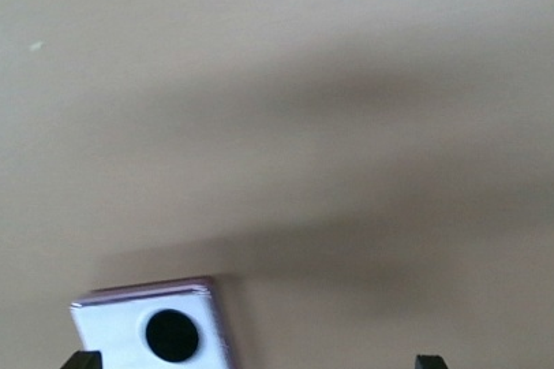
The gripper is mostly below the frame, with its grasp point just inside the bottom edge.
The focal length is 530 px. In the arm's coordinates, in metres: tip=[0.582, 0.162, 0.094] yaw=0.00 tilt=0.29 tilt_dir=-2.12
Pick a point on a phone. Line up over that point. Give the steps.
Phone: pixel (160, 334)
Where the gripper would land: (303, 226)
Error right in the picture ≈ -0.072 m
Error up in the picture ≈ -0.056 m
Picture right, in the arm's axes = (cos(yaw), sin(yaw)) = (cos(0.00), sin(0.00)) = (1.000, 0.000)
Picture up, in the arm's axes = (-sin(yaw), cos(yaw)) = (0.000, 1.000)
Move = error right × picture right + error up × picture up = -0.072 × (1.000, 0.000) + (-0.056) × (0.000, 1.000) = (-0.072, -0.056) m
Target = tip + move = (0.582, 0.162) + (-0.072, -0.056) = (0.510, 0.106) m
Distance to move = √((-0.072)² + (-0.056)²) = 0.091 m
Already lined up (within 0.02 m)? 0.091 ≥ 0.02, so no
